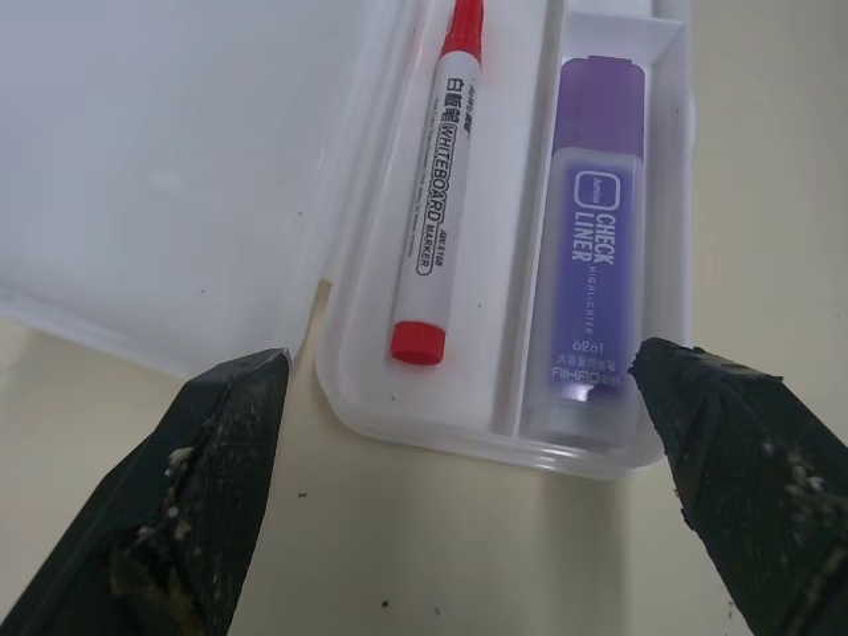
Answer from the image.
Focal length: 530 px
<question>If a tool sweeps the red marker seen at 422,305 leftward in the camera image, does the red marker seen at 422,305 get closer to the purple marker seen at 590,285?</question>
<answer>no</answer>
<question>To place a cup beside the red marker seen at 422,305 on the side away from the purple marker seen at 590,285, should it go right or left of the red marker seen at 422,305 in the image?</question>
<answer>left</answer>
